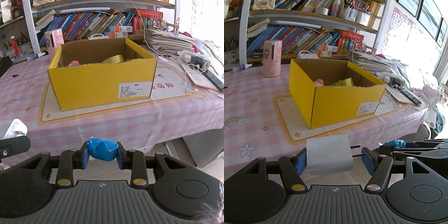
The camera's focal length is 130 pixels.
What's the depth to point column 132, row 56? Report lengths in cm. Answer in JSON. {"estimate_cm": 40}
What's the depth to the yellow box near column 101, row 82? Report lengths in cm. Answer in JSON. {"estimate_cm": 28}
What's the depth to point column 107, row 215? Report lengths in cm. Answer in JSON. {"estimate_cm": 4}
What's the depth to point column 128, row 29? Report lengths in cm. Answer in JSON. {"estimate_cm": 72}
